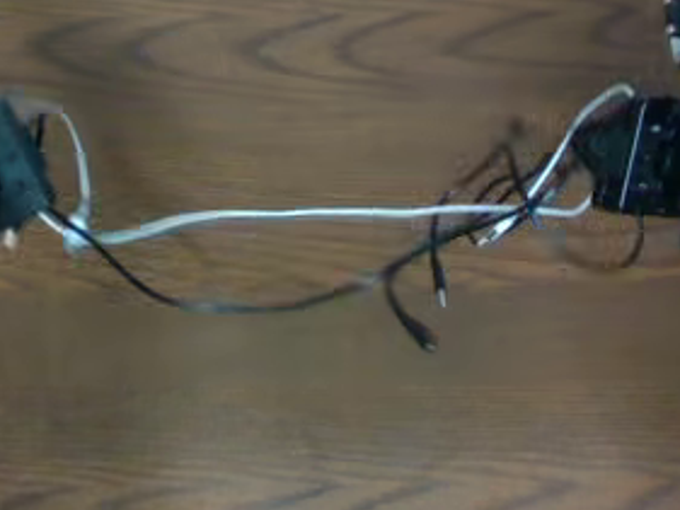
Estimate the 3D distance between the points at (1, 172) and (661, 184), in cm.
36.7
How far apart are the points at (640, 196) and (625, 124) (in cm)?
4.1
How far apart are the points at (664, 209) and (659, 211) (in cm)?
0.4
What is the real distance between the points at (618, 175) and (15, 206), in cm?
33.6
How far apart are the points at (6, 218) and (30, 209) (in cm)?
1.6
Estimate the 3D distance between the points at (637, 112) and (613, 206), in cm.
5.3
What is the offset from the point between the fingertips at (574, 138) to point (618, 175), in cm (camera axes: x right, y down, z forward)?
-0.3, 3.9, -9.4
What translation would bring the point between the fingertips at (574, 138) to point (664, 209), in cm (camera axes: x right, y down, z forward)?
2.8, 5.6, -8.2
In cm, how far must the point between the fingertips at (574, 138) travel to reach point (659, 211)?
10.4
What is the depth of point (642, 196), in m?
0.620
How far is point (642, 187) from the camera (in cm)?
61.8
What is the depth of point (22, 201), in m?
0.605
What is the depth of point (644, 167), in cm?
61.4
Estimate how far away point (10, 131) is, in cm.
59.2
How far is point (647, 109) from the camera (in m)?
0.602
